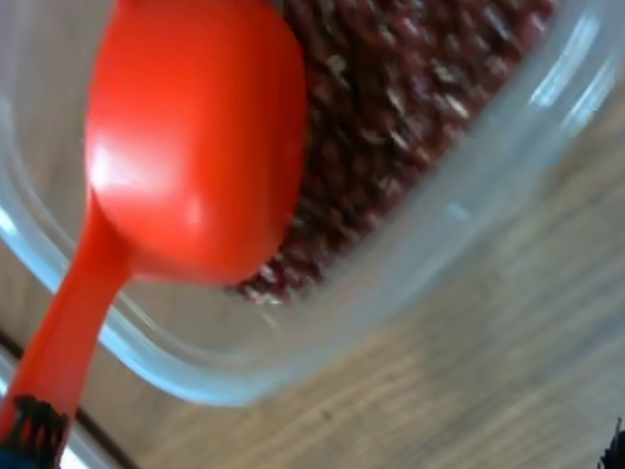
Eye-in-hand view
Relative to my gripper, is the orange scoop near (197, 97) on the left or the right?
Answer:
left
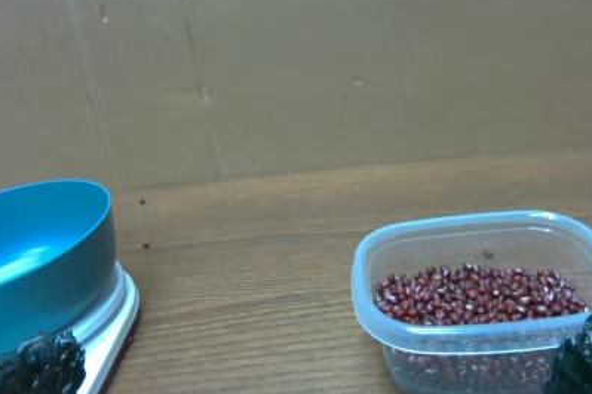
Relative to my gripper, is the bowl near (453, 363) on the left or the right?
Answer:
right
